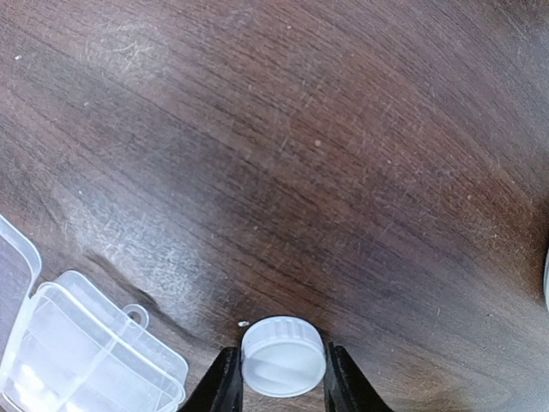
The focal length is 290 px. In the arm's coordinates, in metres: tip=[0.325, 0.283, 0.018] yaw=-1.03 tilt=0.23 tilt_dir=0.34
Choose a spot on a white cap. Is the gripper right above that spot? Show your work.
White cap: pixel (283, 348)
Where the gripper would land: (283, 359)
Error right in the image ≈ 0.000 m
Error up in the image ≈ 0.010 m
Image right, in the arm's axes = (cos(yaw), sin(yaw)) = (cos(-1.03), sin(-1.03)) = (0.515, -0.857)
Image up, in the arm's axes = (-sin(yaw), cos(yaw)) = (0.857, 0.515)
Move = error right · image right + error up · image up = 0.000 · (0.515, -0.857) + 0.010 · (0.857, 0.515) = (0.009, 0.005) m
Target = tip + move = (0.325, 0.283) + (0.009, 0.005) = (0.334, 0.288) m
Distance to move = √(0.009² + 0.005²) = 0.010 m
Lined up (within 0.02 m)? 0.010 < 0.02, so yes
